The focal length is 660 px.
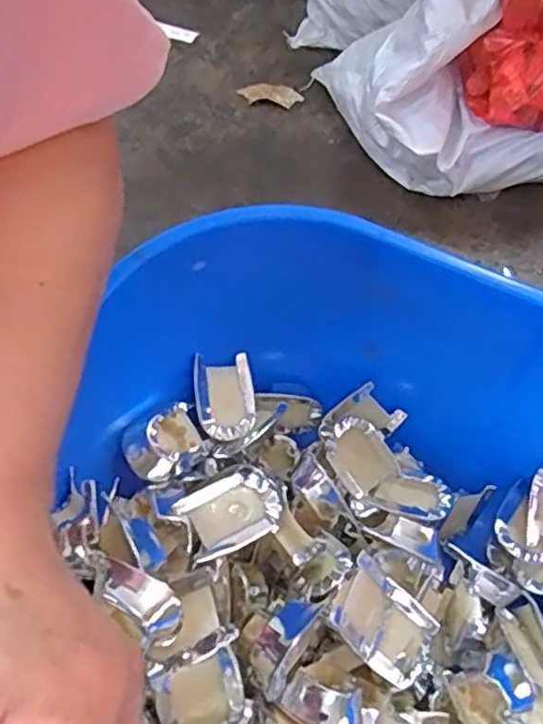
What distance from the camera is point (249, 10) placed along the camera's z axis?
1.340m

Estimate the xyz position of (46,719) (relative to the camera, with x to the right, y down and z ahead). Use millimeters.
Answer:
(-60, 96, 197)

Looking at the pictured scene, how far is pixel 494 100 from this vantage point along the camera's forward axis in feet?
3.197

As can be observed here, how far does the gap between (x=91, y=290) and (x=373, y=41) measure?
1049 millimetres

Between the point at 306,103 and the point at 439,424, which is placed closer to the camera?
the point at 439,424

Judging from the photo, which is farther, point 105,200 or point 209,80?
point 209,80

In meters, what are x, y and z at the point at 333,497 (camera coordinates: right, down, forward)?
(0.038, 0.079, 0.397)

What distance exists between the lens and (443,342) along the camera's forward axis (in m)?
0.406

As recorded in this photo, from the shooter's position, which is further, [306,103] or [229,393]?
[306,103]

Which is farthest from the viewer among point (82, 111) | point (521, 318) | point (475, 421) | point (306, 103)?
point (306, 103)

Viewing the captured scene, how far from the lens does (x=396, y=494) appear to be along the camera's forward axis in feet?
1.408

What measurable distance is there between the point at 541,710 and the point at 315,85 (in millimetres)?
1130

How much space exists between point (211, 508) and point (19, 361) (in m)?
0.161

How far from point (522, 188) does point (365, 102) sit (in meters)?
0.321

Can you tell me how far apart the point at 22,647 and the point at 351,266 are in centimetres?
26.5

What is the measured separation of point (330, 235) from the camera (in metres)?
0.387

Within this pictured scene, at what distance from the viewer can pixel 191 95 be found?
1.233 meters

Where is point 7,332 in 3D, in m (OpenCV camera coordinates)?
(-0.094, -0.012, 0.253)

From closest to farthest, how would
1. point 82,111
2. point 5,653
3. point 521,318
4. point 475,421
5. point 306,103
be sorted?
point 5,653, point 82,111, point 521,318, point 475,421, point 306,103

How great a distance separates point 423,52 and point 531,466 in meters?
0.756

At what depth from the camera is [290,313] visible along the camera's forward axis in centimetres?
42.7

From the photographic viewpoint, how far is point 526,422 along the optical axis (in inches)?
16.11

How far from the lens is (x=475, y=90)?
104.2cm
